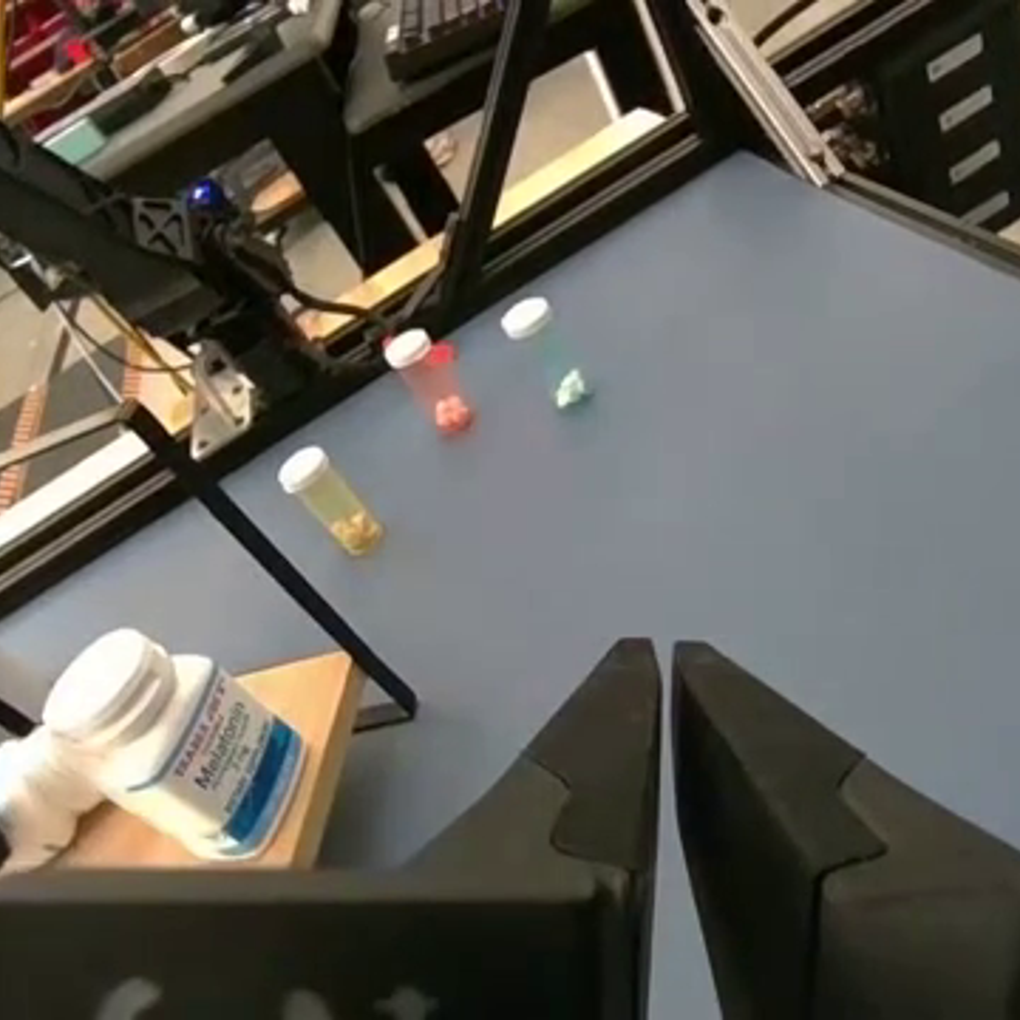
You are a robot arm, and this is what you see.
The vertical direction in the picture that takes the white bottle located at x=191, y=752 to the yellowish bottle located at x=310, y=480 is up.
To be in the horizontal centre of the wrist-camera image, the yellowish bottle located at x=310, y=480 would need to be nudged to the right.
With the white bottle located at x=191, y=752 as reference, camera depth of the yellowish bottle located at x=310, y=480: farther.
